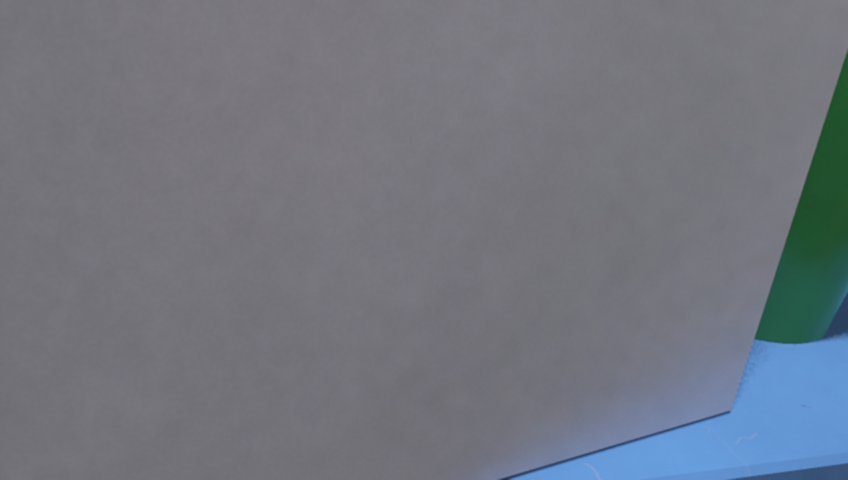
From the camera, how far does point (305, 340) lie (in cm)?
15.4

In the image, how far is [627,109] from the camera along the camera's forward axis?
0.177 meters

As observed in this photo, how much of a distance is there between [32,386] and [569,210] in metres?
0.107

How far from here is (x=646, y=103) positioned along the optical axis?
17.9cm

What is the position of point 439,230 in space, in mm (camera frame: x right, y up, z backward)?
(3, 2, -161)

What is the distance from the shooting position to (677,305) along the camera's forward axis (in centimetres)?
21.4

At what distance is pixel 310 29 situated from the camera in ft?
0.431

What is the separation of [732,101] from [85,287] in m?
0.145

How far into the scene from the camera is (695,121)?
0.190 meters

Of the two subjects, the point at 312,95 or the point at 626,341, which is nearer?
the point at 312,95

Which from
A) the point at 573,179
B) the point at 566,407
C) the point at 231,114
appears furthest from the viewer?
the point at 566,407

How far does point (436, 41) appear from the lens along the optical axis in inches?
5.70

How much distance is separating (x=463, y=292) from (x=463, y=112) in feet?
0.125

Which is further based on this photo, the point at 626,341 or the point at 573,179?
the point at 626,341

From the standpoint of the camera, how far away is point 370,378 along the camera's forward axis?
16.6 centimetres

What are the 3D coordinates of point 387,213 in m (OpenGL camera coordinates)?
(-0.007, 0.005, -0.153)

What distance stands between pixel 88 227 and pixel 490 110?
0.241ft

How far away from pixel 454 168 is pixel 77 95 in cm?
6.8

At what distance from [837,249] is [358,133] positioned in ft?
0.685

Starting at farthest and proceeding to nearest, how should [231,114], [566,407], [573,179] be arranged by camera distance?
1. [566,407]
2. [573,179]
3. [231,114]

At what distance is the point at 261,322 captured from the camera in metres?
0.147

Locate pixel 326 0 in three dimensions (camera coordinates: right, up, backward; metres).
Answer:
(-0.015, 0.037, -0.131)

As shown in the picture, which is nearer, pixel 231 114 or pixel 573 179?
pixel 231 114
